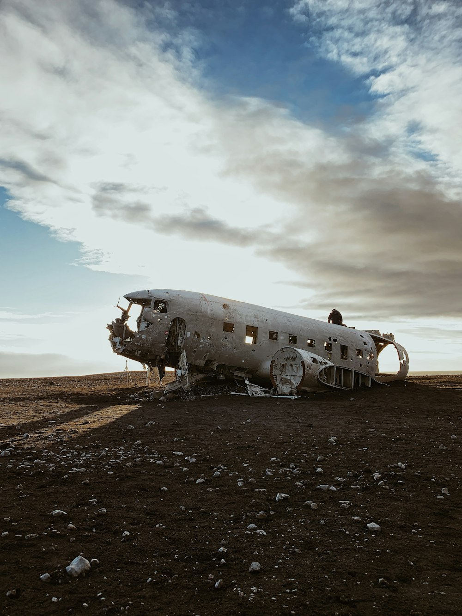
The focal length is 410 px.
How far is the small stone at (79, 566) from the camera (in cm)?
462.5
